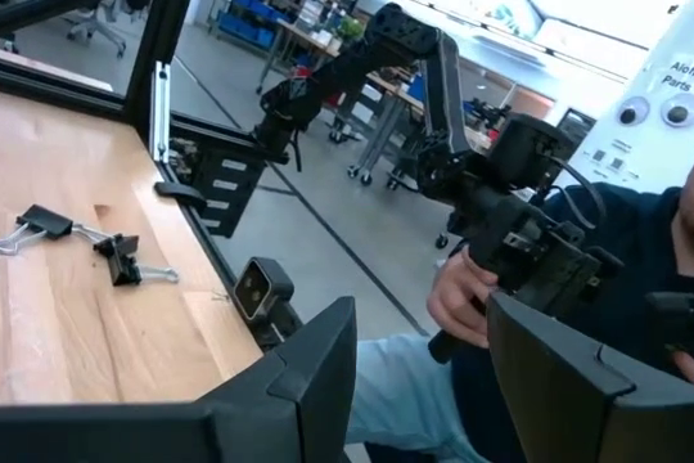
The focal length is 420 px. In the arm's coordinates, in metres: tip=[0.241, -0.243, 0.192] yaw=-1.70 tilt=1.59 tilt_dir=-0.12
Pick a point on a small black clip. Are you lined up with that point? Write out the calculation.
Small black clip: at (40, 220)
Going straight down, the gripper lands: below the image
Gap right in the image: about -0.237 m
Gap up in the image: about 0.234 m
Image right, in the arm's axes = (cos(yaw), sin(yaw)) = (cos(-1.70), sin(-1.70)) = (-0.129, -0.992)
Image up, in the arm's axes = (-sin(yaw), cos(yaw)) = (0.992, -0.129)
Move = gap right * image right + gap up * image up = -0.237 * (-0.129, -0.992) + 0.234 * (0.992, -0.129) = (0.263, 0.205) m
New position = tip + move = (0.241, -0.243) + (0.263, 0.205) = (0.504, -0.038) m
Distance to move = sqrt(0.263^2 + 0.205^2) = 0.333 m
Lined up (within 0.02 m)? 0.333 >= 0.02, so no
